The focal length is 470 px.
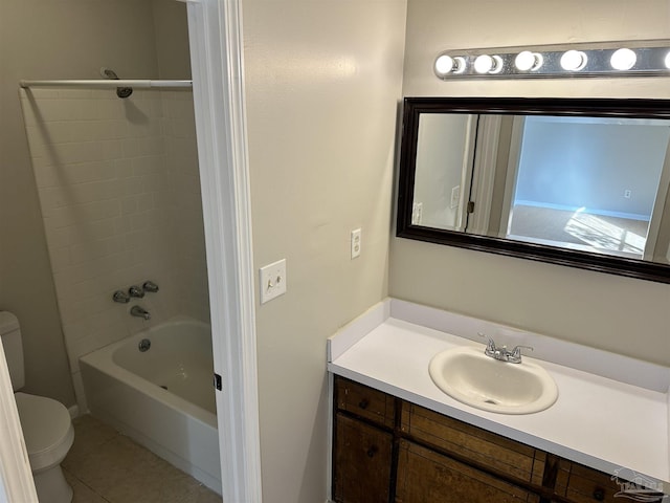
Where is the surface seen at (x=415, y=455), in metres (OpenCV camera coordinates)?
(0.29, 0.75, 1.73)

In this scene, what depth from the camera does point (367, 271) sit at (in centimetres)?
200

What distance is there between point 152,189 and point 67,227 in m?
0.53

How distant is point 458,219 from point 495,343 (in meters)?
0.53

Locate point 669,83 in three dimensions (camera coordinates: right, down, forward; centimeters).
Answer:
(103, -52, 146)

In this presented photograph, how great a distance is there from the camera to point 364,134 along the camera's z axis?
69.4 inches

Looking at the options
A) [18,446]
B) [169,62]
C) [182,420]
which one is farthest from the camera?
[169,62]

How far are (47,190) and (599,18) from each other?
8.06ft

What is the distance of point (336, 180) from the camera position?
1.66 meters

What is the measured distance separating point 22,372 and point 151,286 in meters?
0.82

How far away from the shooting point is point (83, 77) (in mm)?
2389

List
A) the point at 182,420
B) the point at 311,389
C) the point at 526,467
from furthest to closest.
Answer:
the point at 182,420 → the point at 311,389 → the point at 526,467

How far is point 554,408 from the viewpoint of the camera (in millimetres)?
1581

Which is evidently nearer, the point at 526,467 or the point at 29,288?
the point at 526,467

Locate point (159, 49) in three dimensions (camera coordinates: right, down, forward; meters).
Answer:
(-1.00, -1.15, 2.70)

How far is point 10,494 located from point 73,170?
6.43 ft

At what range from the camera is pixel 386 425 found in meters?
1.77

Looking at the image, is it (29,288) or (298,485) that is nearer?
(298,485)

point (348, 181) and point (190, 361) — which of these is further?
point (190, 361)

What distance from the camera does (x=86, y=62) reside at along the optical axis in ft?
7.80

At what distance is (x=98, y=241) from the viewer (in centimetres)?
261

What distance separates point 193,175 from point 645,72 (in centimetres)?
223

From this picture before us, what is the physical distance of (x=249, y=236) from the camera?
132cm
